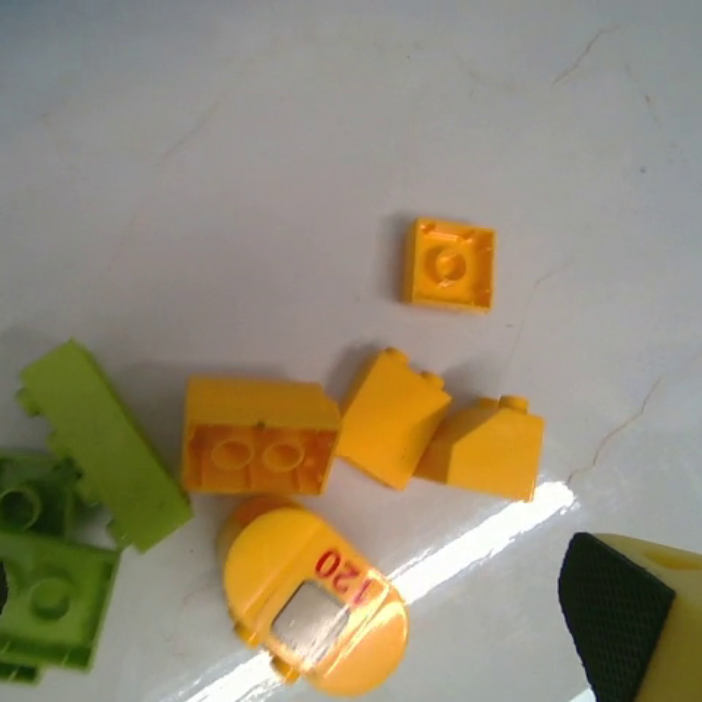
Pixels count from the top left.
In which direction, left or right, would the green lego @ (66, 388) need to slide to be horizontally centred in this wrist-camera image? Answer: right
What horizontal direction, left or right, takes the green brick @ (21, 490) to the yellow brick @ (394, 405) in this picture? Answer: right
